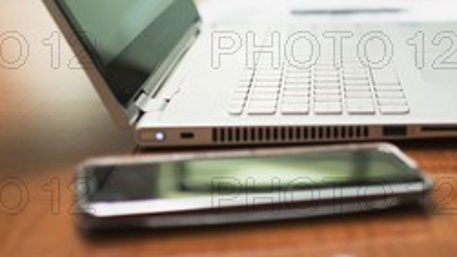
Quick question, how long is the smartphone?
Approx. 151mm

Which is further off, the smartphone or the document on table?
The document on table

How far does the camera sit from the laptop keyboard?
Approx. 944mm

